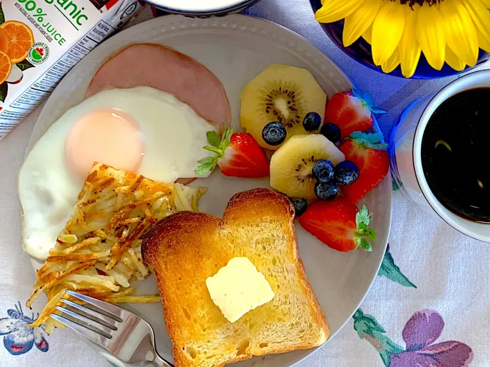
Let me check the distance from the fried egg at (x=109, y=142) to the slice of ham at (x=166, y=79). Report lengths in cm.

5.8

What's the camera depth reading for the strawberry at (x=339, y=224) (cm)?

51.6

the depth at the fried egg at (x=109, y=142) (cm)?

54.3

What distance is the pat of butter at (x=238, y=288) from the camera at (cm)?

51.1

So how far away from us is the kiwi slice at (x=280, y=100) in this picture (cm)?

53.2

